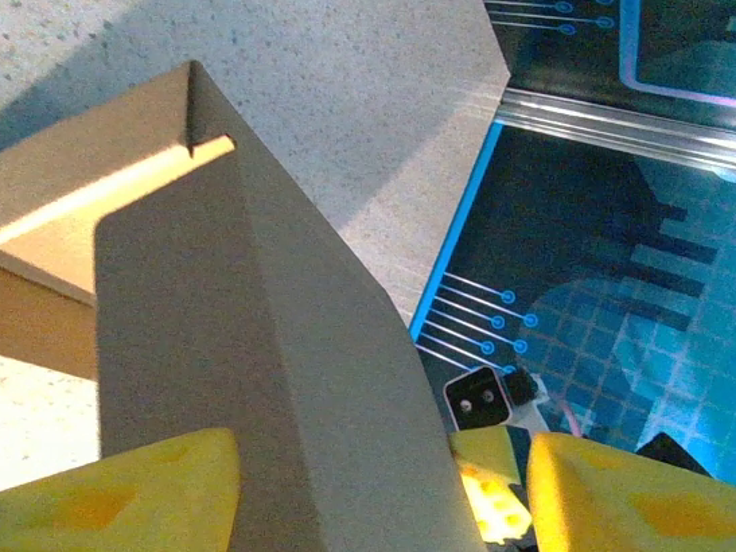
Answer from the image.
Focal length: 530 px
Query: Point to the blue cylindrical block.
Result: The camera can't see the blue cylindrical block from here.
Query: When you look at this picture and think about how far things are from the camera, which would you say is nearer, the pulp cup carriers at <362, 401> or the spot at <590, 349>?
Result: I don't see the pulp cup carriers anywhere in the frame.
Query: hey which is further back, the spot at <346, 116> or the spot at <472, 436>
Result: The spot at <346, 116>
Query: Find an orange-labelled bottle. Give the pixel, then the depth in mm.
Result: This image doesn't seem to have an orange-labelled bottle in it.
Query: For the spot at <265, 343> and the spot at <252, 92>, which is farther from the camera?
Result: The spot at <252, 92>
Query: Any cardboard in view?
Result: Yes
